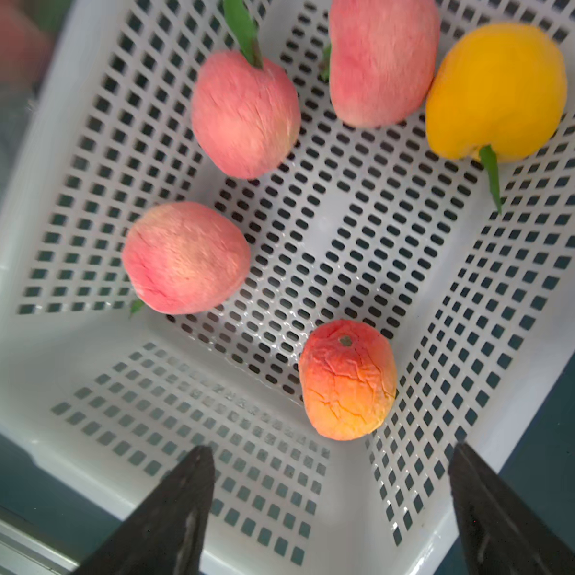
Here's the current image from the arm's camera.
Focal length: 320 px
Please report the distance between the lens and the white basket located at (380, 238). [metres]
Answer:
about 0.248 metres
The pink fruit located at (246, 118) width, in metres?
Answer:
about 0.064 metres
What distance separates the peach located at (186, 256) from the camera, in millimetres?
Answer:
about 190 millimetres
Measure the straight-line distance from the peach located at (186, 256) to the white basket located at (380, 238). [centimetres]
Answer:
about 13.8 centimetres
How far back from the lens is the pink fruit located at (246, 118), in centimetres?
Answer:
about 18.1 centimetres
